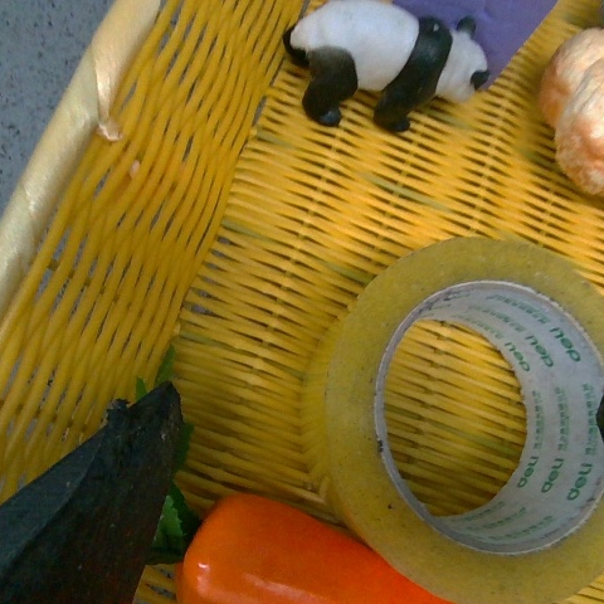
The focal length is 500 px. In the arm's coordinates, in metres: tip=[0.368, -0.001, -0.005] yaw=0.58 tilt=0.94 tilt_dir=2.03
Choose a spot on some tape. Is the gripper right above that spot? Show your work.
Tape: at (549, 534)
Spot straight below the gripper: (345, 435)
Offset right in the picture ≈ 0.066 m
Offset up in the picture ≈ -0.025 m
Picture right, in the arm's axes = (cos(yaw), sin(yaw)) = (cos(0.58), sin(0.58)) = (0.836, 0.548)
Picture up, in the arm's axes = (-sin(yaw), cos(yaw)) = (-0.548, 0.836)
Move = offset right × picture right + offset up × picture up = 0.066 × (0.836, 0.548) + (-0.025) × (-0.548, 0.836) = (0.069, 0.015) m
Goal = tip + move = (0.368, -0.001) + (0.069, 0.015) = (0.437, 0.014) m
Length of the move = √(0.069² + 0.015²) = 0.071 m
Lined up (within 0.02 m)? 0.071 ≥ 0.02, so no
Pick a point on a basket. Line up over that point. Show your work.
Basket: at (185, 214)
Spot straight below the gripper: (345, 435)
Offset right in the picture ≈ -0.057 m
Offset up in the picture ≈ 0.079 m
Picture right, in the arm's axes = (cos(yaw), sin(yaw)) = (cos(0.58), sin(0.58)) = (0.836, 0.548)
Picture up, in the arm's axes = (-sin(yaw), cos(yaw)) = (-0.548, 0.836)
Move = offset right × picture right + offset up × picture up = -0.057 × (0.836, 0.548) + 0.079 × (-0.548, 0.836) = (-0.091, 0.035) m
Goal = tip + move = (0.368, -0.001) + (-0.091, 0.035) = (0.277, 0.034) m
Length of the move = √((-0.091)² + 0.035²) = 0.097 m
Lined up before the move (within 0.02 m)? 0.097 ≥ 0.02, so no
